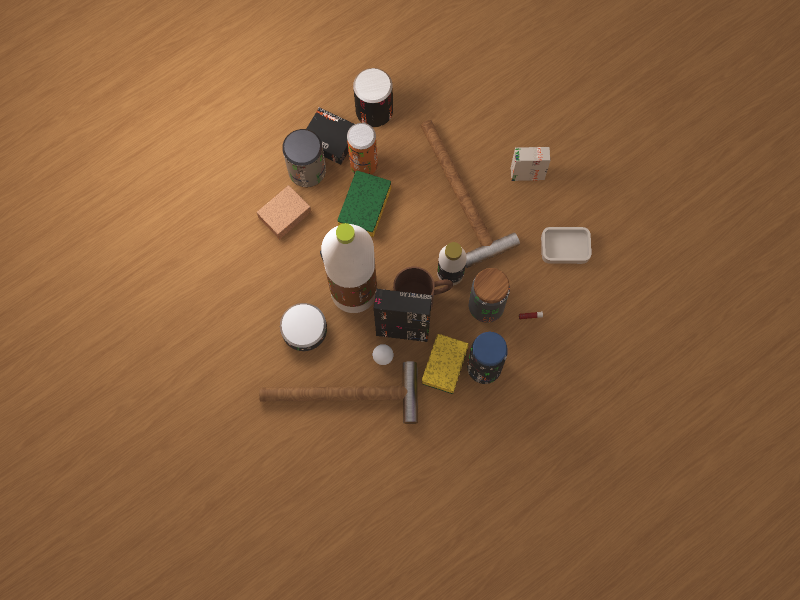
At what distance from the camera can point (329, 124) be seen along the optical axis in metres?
2.095

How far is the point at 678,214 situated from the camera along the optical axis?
6.795 ft

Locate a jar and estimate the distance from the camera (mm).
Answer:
[487, 357], 1840 mm

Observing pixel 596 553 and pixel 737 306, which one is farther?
pixel 737 306

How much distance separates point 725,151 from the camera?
2109 mm

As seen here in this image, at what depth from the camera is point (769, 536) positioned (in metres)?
1.893

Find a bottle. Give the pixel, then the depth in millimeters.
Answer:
(452,263), 1934 millimeters

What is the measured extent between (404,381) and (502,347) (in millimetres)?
211

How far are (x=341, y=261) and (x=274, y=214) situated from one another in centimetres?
31.8

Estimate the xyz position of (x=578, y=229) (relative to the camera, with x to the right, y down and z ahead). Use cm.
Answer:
(33.7, -13.3, 204.4)

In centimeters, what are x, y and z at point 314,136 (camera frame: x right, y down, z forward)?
(-15.8, -30.3, 200.3)

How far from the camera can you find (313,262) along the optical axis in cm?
204.6

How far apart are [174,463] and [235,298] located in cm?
32.3

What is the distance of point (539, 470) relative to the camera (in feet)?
6.328

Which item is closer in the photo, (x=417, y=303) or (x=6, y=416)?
(x=417, y=303)

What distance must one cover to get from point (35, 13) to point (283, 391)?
3.139ft

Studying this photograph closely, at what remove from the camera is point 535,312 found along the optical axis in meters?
2.006

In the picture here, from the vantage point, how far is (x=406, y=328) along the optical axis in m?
1.928
